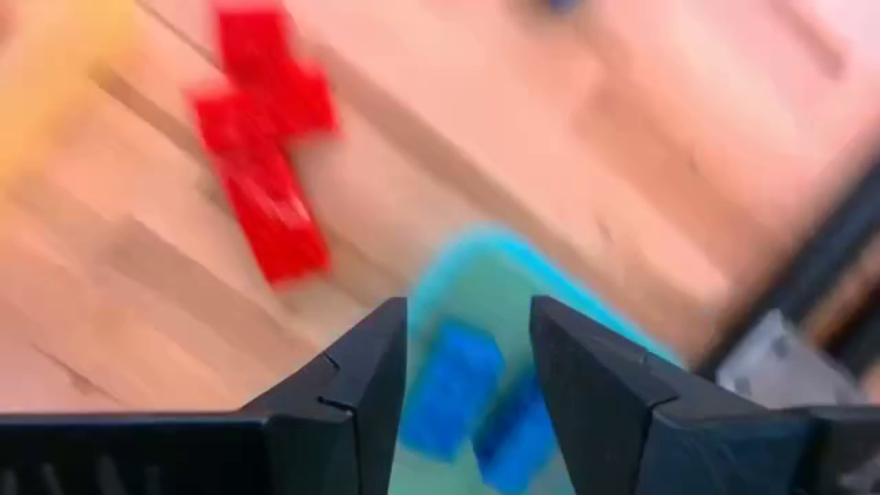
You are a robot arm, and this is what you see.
Question: Distance, please: fingertips to the teal tray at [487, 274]. [m] Just the number.
Answer: 0.137

Question: Along the approach vector, what's the offset from the TCP to the blue block at [457, 382]? [m] Just the number.
Answer: 0.100

Question: Gripper aimed at the blue block at [457, 382], within 0.05 metres?
Answer: no

